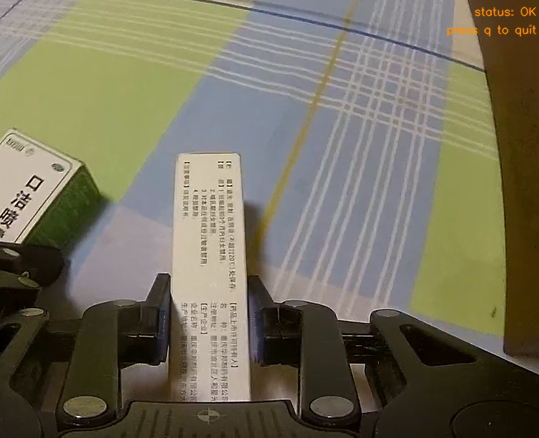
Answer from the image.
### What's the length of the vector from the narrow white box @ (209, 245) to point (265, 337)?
I'd say 4.3 centimeters.

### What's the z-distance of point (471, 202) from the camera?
The depth is 19.9 centimeters.

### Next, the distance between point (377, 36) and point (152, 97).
Approximately 15.3 centimeters.

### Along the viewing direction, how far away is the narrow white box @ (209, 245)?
About 13.3 centimeters.

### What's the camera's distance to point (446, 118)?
Point (446, 118) sits about 22.5 centimeters away.

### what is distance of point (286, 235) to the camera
Maybe 19.1 centimeters.

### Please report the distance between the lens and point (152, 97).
23.2 centimeters, roughly.

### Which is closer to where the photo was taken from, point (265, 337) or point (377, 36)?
Closer: point (265, 337)

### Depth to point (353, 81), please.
It's roughly 23.8 centimeters from the lens.

